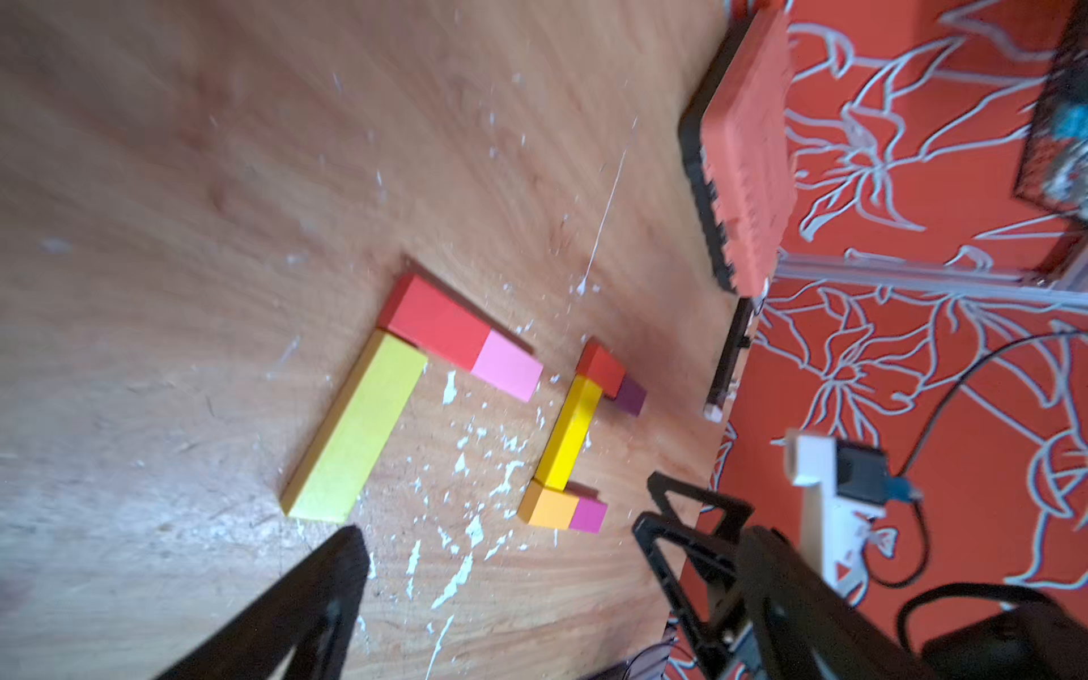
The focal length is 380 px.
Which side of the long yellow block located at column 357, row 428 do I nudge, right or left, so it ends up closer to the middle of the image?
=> left
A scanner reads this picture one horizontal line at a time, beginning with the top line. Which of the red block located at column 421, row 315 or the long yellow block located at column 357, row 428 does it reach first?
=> the red block
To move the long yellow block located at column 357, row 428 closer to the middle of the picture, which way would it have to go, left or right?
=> right
